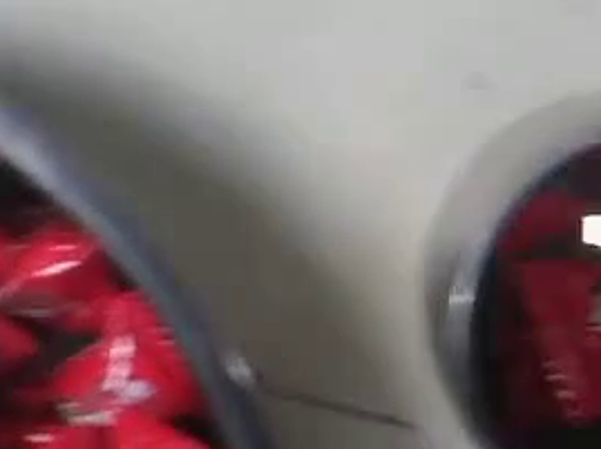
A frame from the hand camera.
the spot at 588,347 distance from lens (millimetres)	190
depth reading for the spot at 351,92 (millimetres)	223
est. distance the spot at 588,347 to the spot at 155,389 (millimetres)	84
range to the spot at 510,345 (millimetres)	190
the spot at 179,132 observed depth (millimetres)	228
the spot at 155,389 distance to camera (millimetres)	216
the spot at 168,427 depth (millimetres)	207
